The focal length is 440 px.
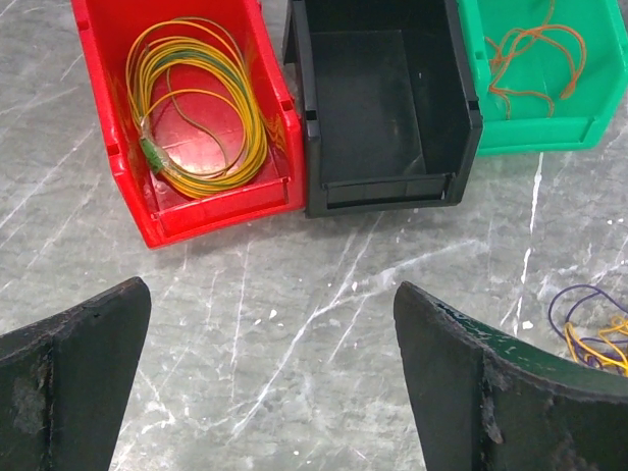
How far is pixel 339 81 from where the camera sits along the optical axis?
380 millimetres

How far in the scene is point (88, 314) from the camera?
10.3cm

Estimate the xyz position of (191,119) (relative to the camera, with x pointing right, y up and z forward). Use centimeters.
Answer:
(-9.9, 9.3, 34.9)

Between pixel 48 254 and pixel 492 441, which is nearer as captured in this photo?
pixel 492 441

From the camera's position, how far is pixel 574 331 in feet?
1.209

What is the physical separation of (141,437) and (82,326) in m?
0.253

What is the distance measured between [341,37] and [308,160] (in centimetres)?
15.8

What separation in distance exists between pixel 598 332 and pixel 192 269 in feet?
1.093

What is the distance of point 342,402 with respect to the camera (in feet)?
1.088

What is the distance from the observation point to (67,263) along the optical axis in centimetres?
32.1

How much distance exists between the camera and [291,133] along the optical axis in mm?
286

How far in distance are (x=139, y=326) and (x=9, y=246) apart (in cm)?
25.3

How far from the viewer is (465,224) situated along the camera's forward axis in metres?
0.373

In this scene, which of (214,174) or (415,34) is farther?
(415,34)

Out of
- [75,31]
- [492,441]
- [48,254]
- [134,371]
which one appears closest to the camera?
[492,441]

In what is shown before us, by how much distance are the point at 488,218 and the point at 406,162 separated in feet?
0.275

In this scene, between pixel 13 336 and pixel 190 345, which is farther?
pixel 190 345

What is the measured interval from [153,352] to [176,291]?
1.88 inches

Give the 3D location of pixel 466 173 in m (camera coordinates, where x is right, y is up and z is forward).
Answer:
(0.109, 0.045, 0.324)

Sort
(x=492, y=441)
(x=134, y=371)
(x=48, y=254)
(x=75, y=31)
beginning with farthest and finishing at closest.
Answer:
(x=75, y=31), (x=48, y=254), (x=134, y=371), (x=492, y=441)

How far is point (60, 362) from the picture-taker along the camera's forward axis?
0.087m

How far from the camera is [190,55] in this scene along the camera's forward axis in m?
0.351

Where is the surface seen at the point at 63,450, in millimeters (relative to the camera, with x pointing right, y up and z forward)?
(-53, -45, 89)
